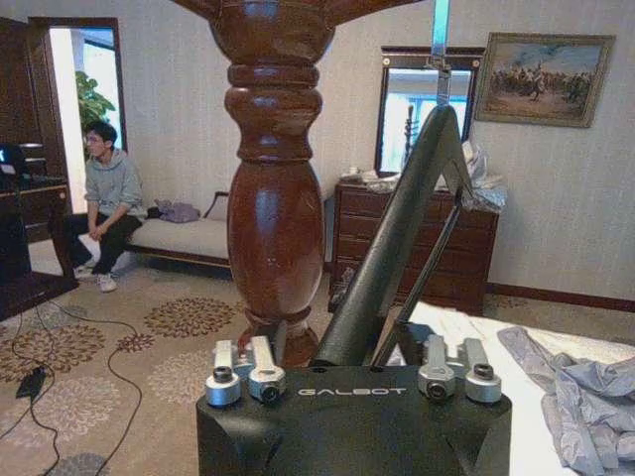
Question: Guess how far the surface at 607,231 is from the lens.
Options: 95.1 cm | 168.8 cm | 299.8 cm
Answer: 299.8 cm

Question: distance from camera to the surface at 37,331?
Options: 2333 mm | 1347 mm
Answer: 2333 mm

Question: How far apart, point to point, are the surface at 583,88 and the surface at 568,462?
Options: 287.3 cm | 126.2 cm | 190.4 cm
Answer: 287.3 cm

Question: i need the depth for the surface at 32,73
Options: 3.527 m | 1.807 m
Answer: 3.527 m

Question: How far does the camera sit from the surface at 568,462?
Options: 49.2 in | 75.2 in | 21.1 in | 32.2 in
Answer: 32.2 in

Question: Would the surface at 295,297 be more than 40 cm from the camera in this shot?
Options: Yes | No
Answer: No

